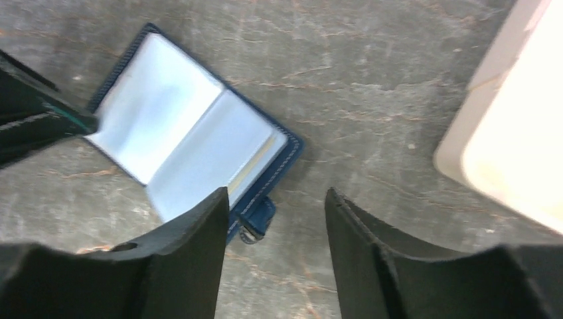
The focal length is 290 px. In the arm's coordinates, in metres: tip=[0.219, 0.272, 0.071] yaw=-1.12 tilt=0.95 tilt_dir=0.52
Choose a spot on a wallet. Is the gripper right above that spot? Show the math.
Wallet: at (184, 133)
Where the gripper would land: (287, 187)
Gap right in the image ≈ -0.075 m
Gap up in the image ≈ 0.041 m
Image right, in the arm's axes = (cos(yaw), sin(yaw)) = (cos(-1.12), sin(-1.12)) = (0.436, -0.900)
Image up, in the arm's axes = (-sin(yaw), cos(yaw)) = (0.900, 0.436)
Move = gap right · image right + gap up · image up = -0.075 · (0.436, -0.900) + 0.041 · (0.900, 0.436) = (0.004, 0.085) m
Target = tip + move = (0.219, 0.272) + (0.004, 0.085) = (0.223, 0.357) m
Length of the move = √(0.004² + 0.085²) = 0.085 m
Lined up (within 0.02 m)? 0.085 ≥ 0.02, so no
